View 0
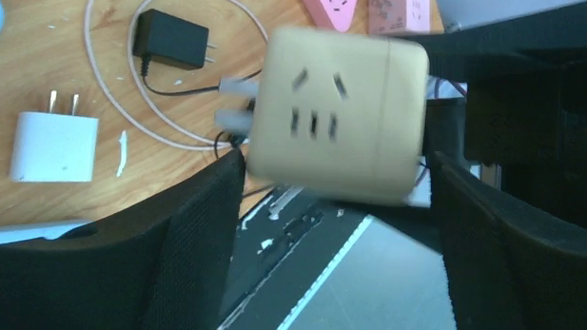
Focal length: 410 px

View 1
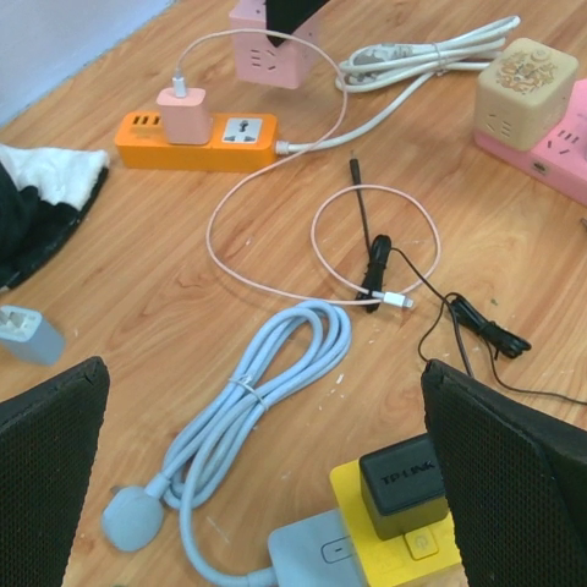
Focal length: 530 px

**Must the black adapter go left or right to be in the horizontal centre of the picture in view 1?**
left

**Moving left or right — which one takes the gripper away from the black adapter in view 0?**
right

